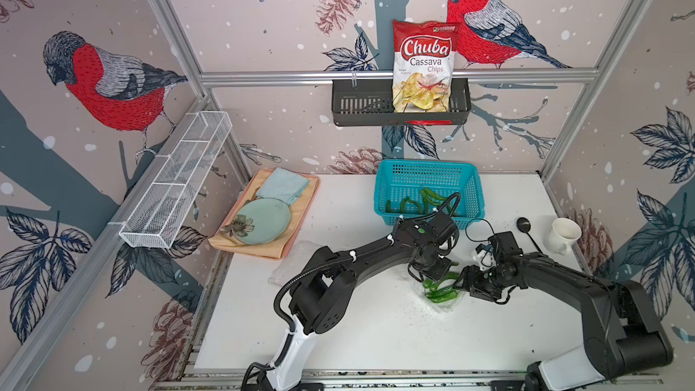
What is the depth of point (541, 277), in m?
0.61
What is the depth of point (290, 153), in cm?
119.0
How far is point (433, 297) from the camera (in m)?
0.90
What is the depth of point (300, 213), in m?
1.10
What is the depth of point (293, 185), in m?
1.18
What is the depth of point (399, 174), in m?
1.16
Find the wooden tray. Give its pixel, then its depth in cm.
(267, 212), 109.0 cm
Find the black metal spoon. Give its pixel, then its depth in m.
(523, 224), 1.058 m
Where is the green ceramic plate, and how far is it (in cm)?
(262, 221), 107.6 cm
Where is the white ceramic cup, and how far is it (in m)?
(558, 241), 0.931 m
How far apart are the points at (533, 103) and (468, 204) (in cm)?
39.5
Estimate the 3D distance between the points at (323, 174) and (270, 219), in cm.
28.7
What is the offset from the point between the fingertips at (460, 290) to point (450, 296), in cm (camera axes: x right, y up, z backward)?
-3.4, -1.2, 1.8
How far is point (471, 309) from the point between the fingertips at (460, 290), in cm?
6.0
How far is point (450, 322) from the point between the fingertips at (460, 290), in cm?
9.5
